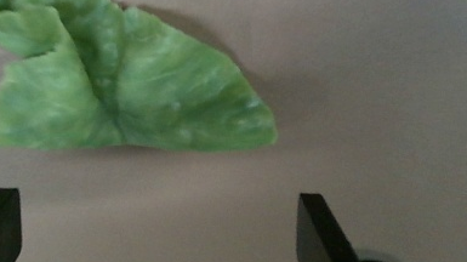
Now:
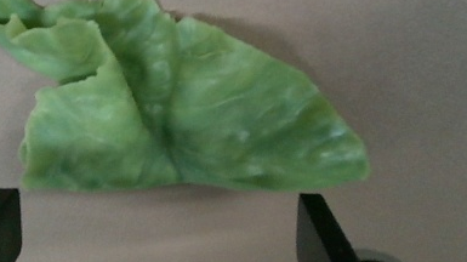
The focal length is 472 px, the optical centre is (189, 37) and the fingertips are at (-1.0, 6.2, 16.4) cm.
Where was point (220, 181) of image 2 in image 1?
[156, 142]
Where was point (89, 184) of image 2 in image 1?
[47, 142]
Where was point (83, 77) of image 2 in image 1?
[44, 52]
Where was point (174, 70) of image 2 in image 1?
[120, 51]
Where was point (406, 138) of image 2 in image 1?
[314, 111]
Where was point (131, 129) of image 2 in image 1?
[83, 97]
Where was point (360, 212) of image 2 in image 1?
[272, 171]
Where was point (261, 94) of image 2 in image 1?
[191, 71]
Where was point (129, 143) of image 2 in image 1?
[81, 108]
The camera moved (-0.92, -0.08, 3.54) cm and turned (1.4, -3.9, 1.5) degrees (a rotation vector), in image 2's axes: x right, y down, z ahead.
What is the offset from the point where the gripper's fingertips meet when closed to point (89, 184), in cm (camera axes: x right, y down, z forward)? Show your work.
In image 1: (47, 142)
Lens distortion: small
With the camera's turn undone = (47, 142) rotated by (-1.4, 3.9, -1.5) degrees = (84, 155)
Parallax in y = 155 - 184 = -29 px
Pixels from centre = 155 - 37 = 118 px
Depth = (focal length · move down - pixels from centre · move ahead) / parallax = (472 · (-0.08) - 118 · 3.54) / (-29) = (-37.76 - 417.72) / (-29) = -455.48 / (-29) = 15.7 cm
Right of the camera = (x - centre x) · depth / focal length = (89 - 189) · 15.7 / 472 = -3.3 cm
Down from the camera = (y - centre y) · depth / focal length = (184 - 37) · 15.7 / 472 = 4.9 cm
Offset = (right, down, depth) - fingertips = (-3.3, 4.9, 15.7) - (-1.0, 6.2, 16.4) = (-2.3, -1.3, -0.7) cm
Would the fingertips close on that exact spot? maybe
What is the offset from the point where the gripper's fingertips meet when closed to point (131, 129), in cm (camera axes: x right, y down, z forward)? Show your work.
In image 1: (83, 97)
Lens distortion: small
With the camera's turn undone = (83, 97) rotated by (-1.4, 3.9, -1.5) degrees = (118, 110)
Parallax in y = 110 - 129 = -19 px
Pixels from centre = 110 - 37 = 73 px
Depth = (focal length · move down - pixels from centre · move ahead) / parallax = (472 · (-0.08) - 73 · 3.54) / (-19) = (-37.76 - 258.42) / (-19) = -296.18 / (-19) = 15.6 cm
Right of the camera = (x - centre x) · depth / focal length = (131 - 189) · 15.6 / 472 = -1.9 cm
Down from the camera = (y - centre y) · depth / focal length = (129 - 37) · 15.6 / 472 = 3.0 cm
Offset = (right, down, depth) - fingertips = (-1.9, 3.0, 15.6) - (-1.0, 6.2, 16.4) = (-0.9, -3.2, -0.8) cm
Would the fingertips close on that exact spot? no
